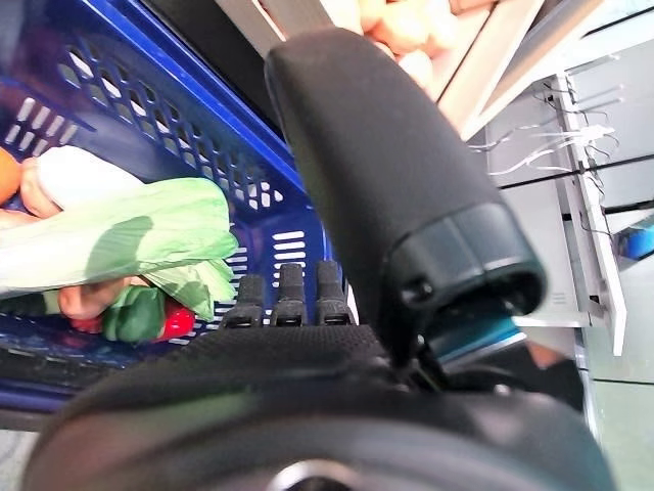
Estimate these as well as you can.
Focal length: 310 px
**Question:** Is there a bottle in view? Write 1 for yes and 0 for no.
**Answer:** 0

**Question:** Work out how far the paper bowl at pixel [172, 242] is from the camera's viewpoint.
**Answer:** This image doesn't seem to have a paper bowl in it.

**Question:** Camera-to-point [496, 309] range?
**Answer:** 2.2 inches.

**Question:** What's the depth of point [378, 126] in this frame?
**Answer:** 2.4 inches.

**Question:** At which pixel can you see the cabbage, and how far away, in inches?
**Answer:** [124, 236], 13.1 inches

